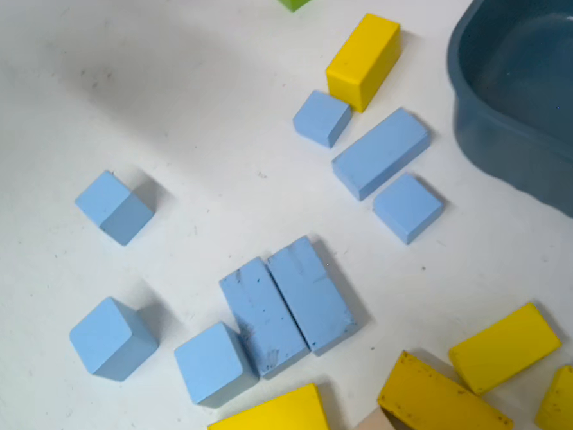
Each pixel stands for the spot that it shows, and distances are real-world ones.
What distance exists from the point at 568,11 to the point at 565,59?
3.8 cm

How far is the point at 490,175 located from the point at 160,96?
25.9 centimetres

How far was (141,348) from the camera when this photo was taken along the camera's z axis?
10.09 inches

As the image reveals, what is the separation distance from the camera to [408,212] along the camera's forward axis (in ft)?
0.847

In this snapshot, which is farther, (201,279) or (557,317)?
(201,279)

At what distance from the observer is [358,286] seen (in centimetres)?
25.9

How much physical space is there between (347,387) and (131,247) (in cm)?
17.1

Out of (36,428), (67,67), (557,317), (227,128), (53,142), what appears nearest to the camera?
(557,317)

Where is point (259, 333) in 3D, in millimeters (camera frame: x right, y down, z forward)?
(-15, 63, 245)

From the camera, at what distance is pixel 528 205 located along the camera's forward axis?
0.258 meters

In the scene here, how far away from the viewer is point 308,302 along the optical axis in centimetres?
24.6

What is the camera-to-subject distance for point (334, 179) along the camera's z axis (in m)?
0.296

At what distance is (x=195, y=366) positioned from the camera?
230 mm

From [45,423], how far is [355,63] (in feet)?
0.947

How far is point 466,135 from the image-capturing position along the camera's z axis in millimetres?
244

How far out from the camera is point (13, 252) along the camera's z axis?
12.74 inches

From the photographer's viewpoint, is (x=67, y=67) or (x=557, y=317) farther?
(x=67, y=67)

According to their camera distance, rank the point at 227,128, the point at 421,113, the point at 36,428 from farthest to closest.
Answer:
the point at 227,128 → the point at 421,113 → the point at 36,428

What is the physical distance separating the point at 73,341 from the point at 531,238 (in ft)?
0.887

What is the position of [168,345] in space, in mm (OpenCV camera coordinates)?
(-72, 75, 269)

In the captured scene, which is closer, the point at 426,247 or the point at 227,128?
the point at 426,247

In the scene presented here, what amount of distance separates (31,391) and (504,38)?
15.21 inches

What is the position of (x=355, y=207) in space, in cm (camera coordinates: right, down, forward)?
(4.6, -0.4, 28.3)
